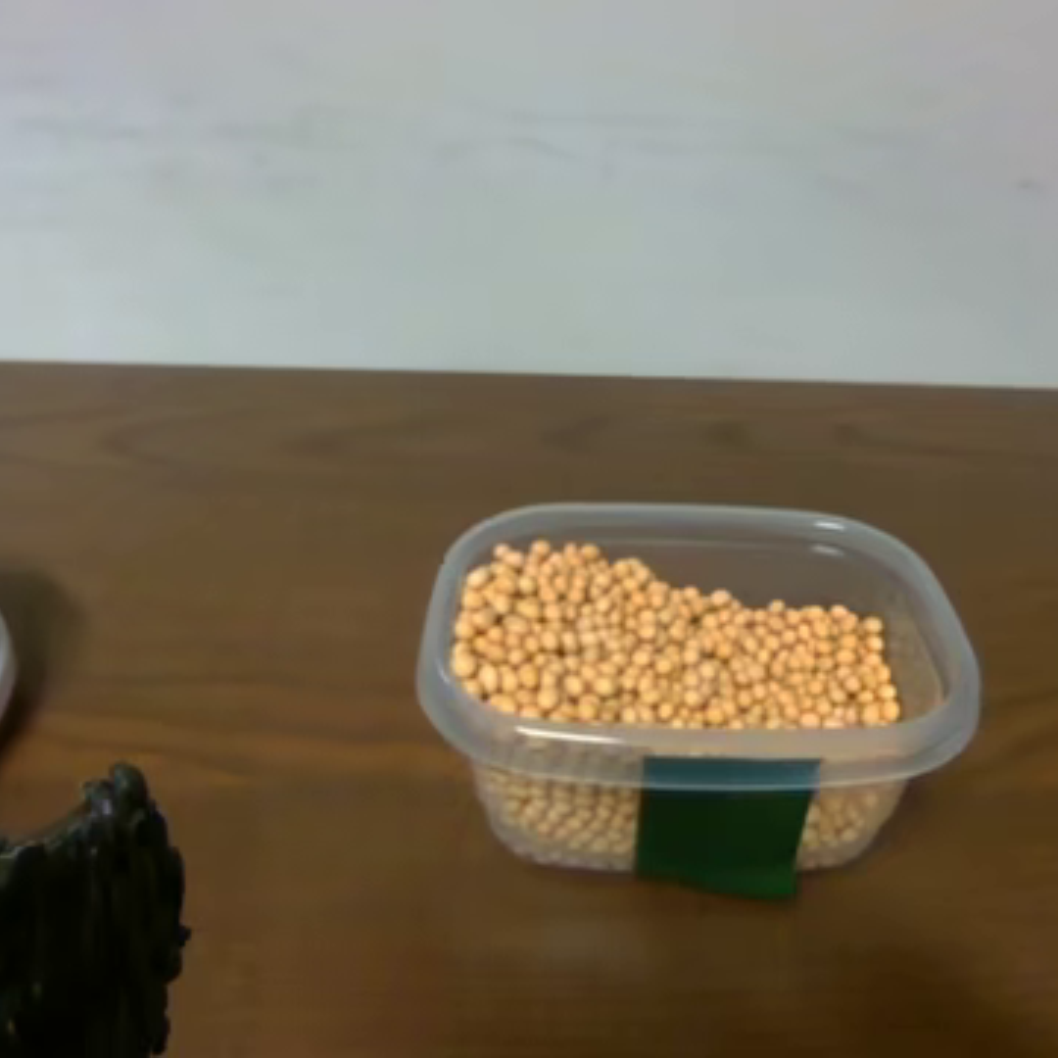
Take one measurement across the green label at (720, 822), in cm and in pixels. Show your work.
True span ~ 4.5 cm
Endpoints: (642, 814), (800, 831)
Span in pixels = sqrt((800 - 642)**2 + (831 - 814)**2) = 159 px
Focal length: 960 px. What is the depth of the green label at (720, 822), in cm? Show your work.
Distance from the camera = focal length * true span / span in pixels = 960 * 4.5 / 159 = 27.2 cm
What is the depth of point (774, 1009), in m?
0.256
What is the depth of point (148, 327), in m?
0.587
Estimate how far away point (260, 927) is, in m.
0.271
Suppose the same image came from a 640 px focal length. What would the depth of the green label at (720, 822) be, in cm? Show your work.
Distance from the camera = focal length * true span / span in pixels = 640 * 4.5 / 159 = 18.1 cm
